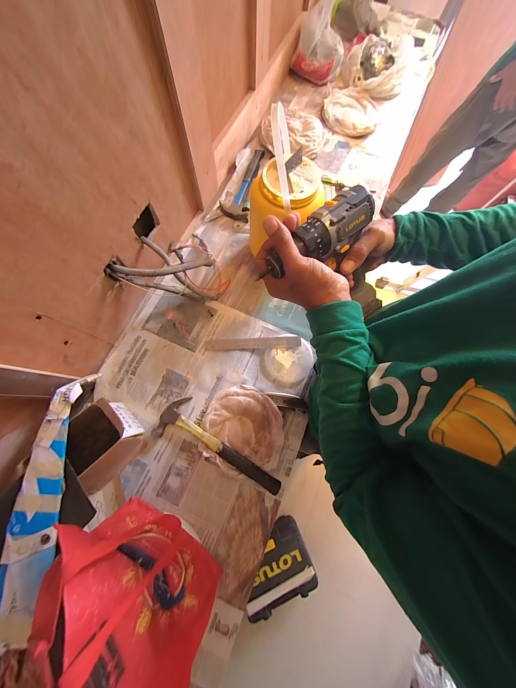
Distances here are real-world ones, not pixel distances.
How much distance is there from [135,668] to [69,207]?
0.636 m

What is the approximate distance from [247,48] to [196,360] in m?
0.847

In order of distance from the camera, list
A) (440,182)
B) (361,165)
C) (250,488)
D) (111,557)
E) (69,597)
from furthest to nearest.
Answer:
(440,182), (361,165), (250,488), (111,557), (69,597)

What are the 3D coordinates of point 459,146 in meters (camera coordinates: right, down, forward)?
(0.975, -0.956, 1.058)

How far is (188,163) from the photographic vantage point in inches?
21.14

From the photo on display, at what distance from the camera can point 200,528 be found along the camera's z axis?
451 mm

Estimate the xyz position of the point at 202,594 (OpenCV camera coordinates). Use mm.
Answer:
(-92, 411, 359)

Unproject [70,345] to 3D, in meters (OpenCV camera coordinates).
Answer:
(-0.365, 0.003, 0.427)

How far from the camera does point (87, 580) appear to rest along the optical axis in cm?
28.2

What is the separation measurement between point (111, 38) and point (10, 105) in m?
0.189

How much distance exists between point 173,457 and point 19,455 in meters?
0.267

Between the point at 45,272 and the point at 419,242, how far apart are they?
56.8 centimetres

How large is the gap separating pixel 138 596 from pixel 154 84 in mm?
802

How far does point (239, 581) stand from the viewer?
0.423 metres

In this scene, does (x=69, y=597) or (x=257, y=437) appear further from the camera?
(x=257, y=437)

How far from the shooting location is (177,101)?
433 mm

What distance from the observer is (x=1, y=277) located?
29.0cm

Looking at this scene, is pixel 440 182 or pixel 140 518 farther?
pixel 440 182

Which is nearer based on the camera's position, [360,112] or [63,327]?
[63,327]

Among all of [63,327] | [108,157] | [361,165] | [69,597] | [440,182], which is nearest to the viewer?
[69,597]

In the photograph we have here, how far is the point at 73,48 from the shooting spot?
0.269 m

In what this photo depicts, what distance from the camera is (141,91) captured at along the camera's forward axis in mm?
365

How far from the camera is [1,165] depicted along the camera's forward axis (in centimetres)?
25.2
